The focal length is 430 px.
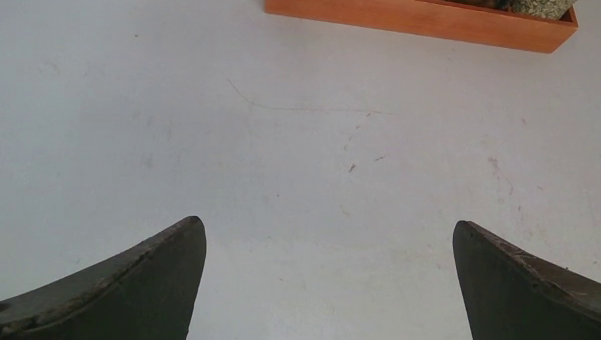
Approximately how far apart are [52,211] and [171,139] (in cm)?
10.4

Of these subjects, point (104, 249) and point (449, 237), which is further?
point (449, 237)

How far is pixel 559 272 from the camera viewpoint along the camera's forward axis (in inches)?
3.65

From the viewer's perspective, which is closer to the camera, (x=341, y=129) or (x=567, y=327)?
(x=567, y=327)

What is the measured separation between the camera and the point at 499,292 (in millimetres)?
104

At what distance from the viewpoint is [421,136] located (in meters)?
0.42

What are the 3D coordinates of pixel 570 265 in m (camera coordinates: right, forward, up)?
(0.264, 0.399, -0.093)

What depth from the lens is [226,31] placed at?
17.01 inches

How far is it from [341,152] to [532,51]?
11.23 inches

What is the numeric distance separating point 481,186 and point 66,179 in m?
0.37

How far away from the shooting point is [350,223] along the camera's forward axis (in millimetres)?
378

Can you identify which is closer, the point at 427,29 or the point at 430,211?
the point at 430,211

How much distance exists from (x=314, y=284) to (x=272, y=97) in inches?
6.96

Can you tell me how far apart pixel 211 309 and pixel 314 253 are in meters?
0.09

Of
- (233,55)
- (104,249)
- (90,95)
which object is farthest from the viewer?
(233,55)

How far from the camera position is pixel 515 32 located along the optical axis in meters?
0.47

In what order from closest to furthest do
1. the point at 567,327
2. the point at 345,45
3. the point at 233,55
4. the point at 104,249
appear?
the point at 567,327, the point at 104,249, the point at 233,55, the point at 345,45

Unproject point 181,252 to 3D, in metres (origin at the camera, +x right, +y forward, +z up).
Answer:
(-0.035, 0.129, -0.024)

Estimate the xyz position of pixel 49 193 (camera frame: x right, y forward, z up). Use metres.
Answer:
(-0.193, 0.347, -0.018)

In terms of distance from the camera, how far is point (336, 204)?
383 millimetres

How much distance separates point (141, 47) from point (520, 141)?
0.39 metres

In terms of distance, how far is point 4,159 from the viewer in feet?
1.15

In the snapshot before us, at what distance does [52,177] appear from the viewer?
35.1cm
